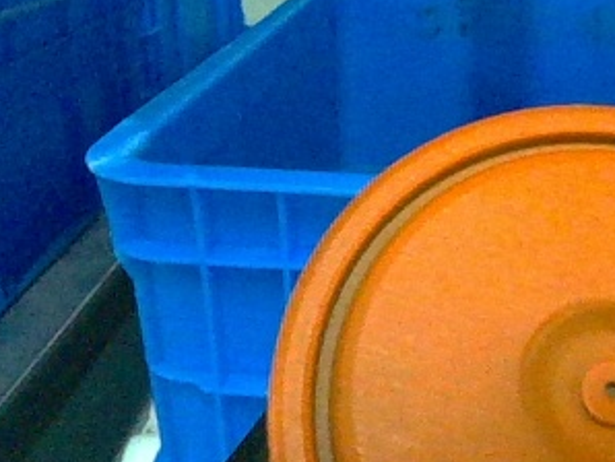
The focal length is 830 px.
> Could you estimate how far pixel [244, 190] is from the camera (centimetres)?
~25 cm
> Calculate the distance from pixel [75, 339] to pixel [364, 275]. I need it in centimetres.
~42 cm
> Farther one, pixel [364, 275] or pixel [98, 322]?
pixel [98, 322]
